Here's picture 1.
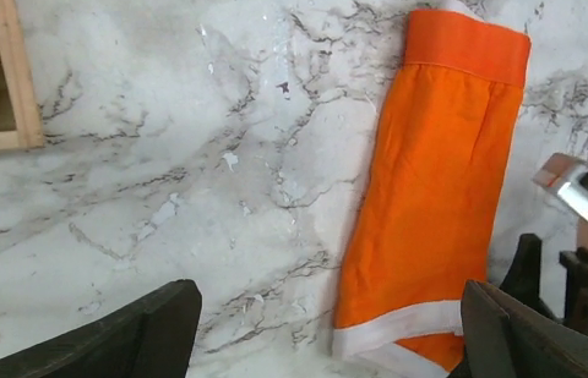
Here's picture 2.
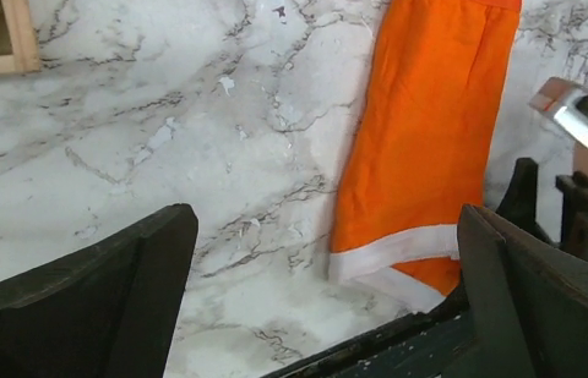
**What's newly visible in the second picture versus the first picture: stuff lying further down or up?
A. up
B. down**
B. down

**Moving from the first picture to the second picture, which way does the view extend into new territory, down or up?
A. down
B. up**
A. down

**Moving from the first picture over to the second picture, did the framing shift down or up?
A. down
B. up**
A. down

